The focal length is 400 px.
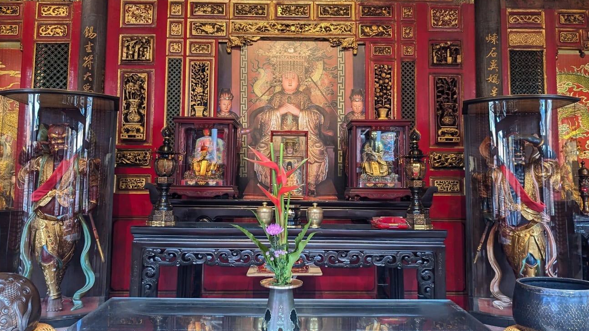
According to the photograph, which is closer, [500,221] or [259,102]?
[500,221]

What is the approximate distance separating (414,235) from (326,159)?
1.79 metres

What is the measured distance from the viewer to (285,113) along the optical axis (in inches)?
177

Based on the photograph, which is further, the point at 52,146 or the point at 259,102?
the point at 259,102

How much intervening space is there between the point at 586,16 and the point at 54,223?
5902mm

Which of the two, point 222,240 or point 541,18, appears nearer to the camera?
point 222,240

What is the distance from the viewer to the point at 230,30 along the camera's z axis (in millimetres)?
4539

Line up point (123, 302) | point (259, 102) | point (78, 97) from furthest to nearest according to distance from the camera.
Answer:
point (259, 102) > point (78, 97) > point (123, 302)

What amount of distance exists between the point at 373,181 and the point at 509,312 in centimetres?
161

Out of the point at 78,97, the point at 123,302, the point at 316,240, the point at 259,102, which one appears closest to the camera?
the point at 123,302

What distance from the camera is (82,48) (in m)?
4.30

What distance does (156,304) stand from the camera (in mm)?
1827

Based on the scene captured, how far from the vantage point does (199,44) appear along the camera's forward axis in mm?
4511

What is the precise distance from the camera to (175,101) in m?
4.44

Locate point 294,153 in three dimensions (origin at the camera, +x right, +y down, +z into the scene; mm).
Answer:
(6, -119, 4090)

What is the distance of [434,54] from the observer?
453 centimetres

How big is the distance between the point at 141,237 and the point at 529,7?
15.8 ft

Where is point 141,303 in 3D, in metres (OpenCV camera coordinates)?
(-0.71, 0.64, 1.86)

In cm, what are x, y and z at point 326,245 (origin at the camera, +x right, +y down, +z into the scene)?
(22, 55, 276)

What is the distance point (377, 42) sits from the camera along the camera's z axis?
453cm

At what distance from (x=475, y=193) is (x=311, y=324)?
2.41 m

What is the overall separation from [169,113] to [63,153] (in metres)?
1.39

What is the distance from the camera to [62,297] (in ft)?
10.4
